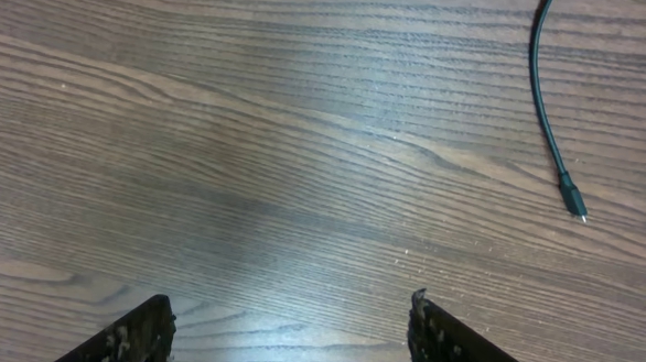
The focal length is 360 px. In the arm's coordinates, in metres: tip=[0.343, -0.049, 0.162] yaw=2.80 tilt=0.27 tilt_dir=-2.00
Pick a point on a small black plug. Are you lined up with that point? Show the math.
Small black plug: at (569, 188)
Where the gripper would land: (287, 190)
Gap right in the picture ≈ 0.208 m
Gap up in the picture ≈ 0.004 m
Picture right, in the arm's axes = (cos(yaw), sin(yaw)) = (cos(2.80), sin(2.80)) = (-0.942, 0.335)
Picture up, in the arm's axes = (-sin(yaw), cos(yaw)) = (-0.335, -0.942)
Move = gap right × picture right + gap up × picture up = 0.208 × (-0.942, 0.335) + 0.004 × (-0.335, -0.942) = (-0.197, 0.066) m
Goal = tip + move = (0.343, -0.049) + (-0.197, 0.066) = (0.146, 0.017) m
Length of the move = √((-0.197)² + 0.066²) = 0.208 m
Lined up (within 0.02 m)? 0.208 ≥ 0.02, so no
